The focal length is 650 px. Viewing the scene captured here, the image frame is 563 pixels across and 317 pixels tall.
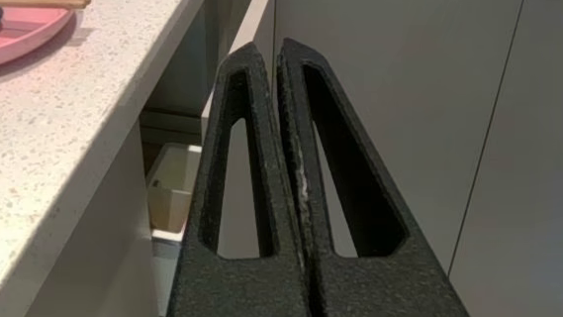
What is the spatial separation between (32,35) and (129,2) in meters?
0.124

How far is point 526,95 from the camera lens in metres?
0.913

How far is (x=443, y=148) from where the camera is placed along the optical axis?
3.249 feet

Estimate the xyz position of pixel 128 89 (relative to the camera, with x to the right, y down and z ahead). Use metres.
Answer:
(-0.111, -0.049, 0.451)

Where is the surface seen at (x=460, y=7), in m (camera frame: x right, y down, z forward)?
(0.230, -0.197, 0.846)

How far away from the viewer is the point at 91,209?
19.46 inches

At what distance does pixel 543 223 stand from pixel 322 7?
0.491 m

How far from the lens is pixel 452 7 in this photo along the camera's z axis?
848mm

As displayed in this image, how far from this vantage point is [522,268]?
1119 millimetres

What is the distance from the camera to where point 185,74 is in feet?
2.898

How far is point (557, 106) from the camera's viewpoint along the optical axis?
0.916 meters

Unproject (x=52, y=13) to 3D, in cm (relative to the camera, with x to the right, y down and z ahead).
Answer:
(-18.9, -11.9, 50.3)

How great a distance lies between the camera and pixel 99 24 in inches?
20.25

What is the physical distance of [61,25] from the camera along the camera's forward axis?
477 mm

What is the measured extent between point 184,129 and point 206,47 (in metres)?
0.127
